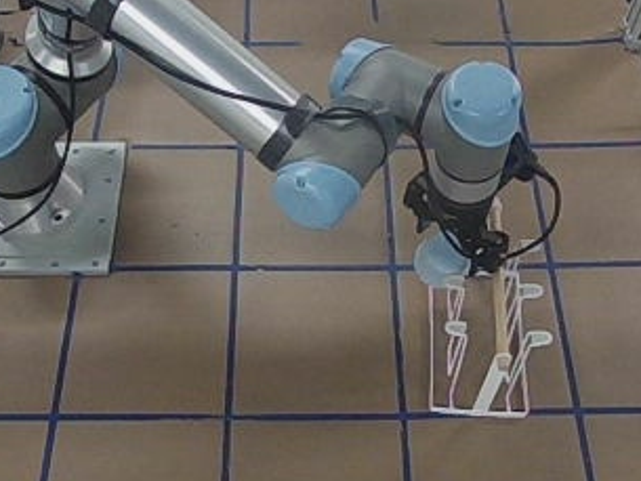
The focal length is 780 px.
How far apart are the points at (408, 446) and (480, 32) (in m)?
0.82
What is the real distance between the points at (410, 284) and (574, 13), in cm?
68.7
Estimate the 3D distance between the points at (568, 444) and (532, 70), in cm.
69.5
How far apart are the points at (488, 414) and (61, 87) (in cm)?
74.2
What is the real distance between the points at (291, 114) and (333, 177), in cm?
7.1
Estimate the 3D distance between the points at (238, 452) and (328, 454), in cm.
12.1
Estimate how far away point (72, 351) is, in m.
1.11
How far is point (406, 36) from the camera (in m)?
1.43
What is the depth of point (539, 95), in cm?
134.2
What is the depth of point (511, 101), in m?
0.74
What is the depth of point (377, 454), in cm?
103.4
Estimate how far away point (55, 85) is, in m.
1.07
